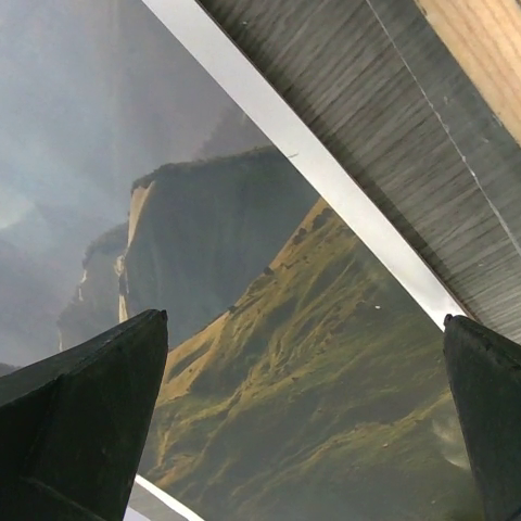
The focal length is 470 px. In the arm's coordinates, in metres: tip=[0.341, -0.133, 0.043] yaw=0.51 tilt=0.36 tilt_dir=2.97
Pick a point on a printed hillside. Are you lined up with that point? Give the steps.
Printed hillside: pixel (304, 406)
Where the gripper would land: (325, 272)
Offset right in the picture ~ -0.012 m
Offset up in the picture ~ -0.091 m
Picture right, in the arm's axes = (cos(yaw), sin(yaw)) = (cos(0.51), sin(0.51)) = (0.873, 0.488)
Picture up, in the arm's axes = (-sin(yaw), cos(yaw)) = (-0.488, 0.873)
Move = offset right * picture right + offset up * picture up = -0.012 * (0.873, 0.488) + (-0.091) * (-0.488, 0.873) = (0.034, -0.085) m
Goal = tip + move = (0.341, -0.133) + (0.034, -0.085) = (0.375, -0.218) m
Length of the move = sqrt(0.034**2 + (-0.085)**2) = 0.092 m
Lined up (within 0.02 m)? 0.092 >= 0.02, so no
